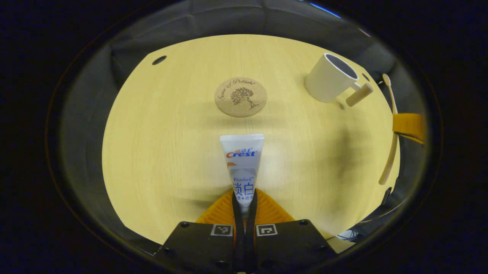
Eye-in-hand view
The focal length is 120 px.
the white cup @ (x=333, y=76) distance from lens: 14.7cm
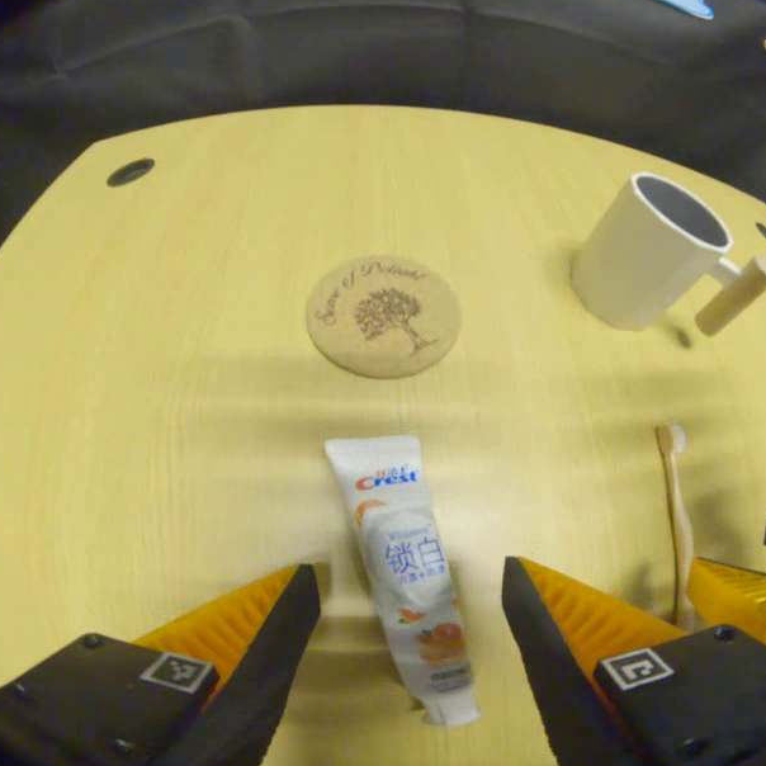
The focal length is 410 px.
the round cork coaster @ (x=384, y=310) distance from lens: 24.3cm
